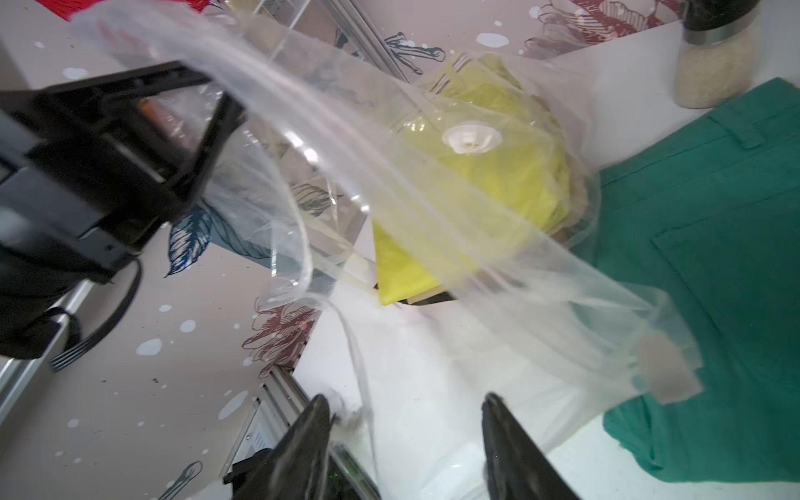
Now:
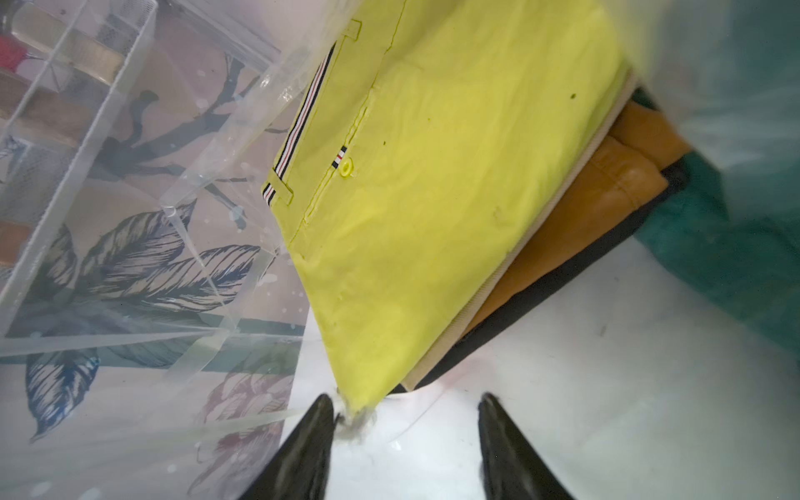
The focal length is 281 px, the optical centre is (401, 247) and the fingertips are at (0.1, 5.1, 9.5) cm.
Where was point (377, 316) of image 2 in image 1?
[409, 266]
